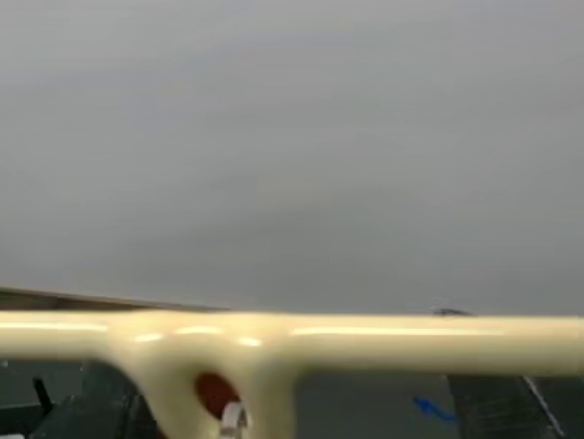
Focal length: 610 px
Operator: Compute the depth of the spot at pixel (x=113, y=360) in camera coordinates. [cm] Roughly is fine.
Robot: about 6 cm
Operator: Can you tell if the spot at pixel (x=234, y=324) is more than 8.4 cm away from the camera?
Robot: no
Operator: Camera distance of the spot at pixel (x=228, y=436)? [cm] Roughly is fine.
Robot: about 7 cm
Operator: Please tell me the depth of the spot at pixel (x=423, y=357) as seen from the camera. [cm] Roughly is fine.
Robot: about 6 cm
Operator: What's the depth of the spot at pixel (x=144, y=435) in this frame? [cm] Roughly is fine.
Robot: about 7 cm
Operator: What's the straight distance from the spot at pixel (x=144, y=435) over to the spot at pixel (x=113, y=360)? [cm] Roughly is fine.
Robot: about 1 cm
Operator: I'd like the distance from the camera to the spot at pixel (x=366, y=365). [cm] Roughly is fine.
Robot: about 6 cm
